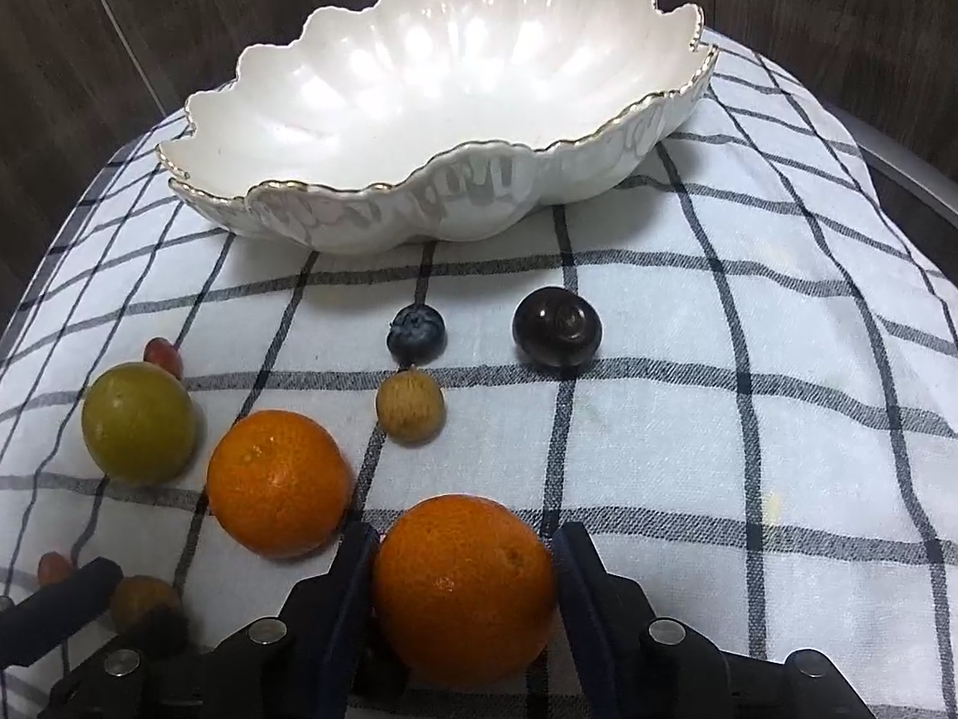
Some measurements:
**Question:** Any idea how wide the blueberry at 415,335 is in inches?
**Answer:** ~0.9 in

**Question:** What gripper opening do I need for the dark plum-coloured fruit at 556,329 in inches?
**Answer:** ~1.1 in

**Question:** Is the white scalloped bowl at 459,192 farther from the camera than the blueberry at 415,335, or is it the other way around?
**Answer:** The blueberry

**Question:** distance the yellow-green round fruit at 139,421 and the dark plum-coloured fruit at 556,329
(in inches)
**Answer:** ~5.8 in

